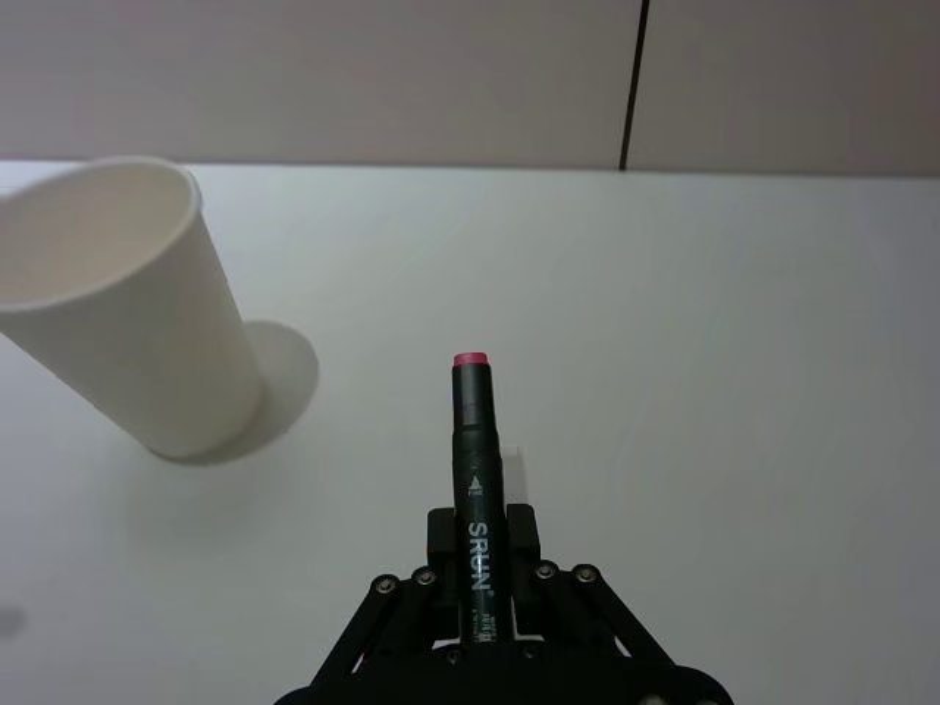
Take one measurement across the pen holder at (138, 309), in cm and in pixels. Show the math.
Physical span ~ 12.7 cm
Opposite edges: (69, 173), (168, 457)
Apparent span = sqrt((168 - 69)**2 + (457 - 173)**2) = 301 px
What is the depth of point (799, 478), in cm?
23.9
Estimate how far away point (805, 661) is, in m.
0.20
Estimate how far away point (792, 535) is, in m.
0.23
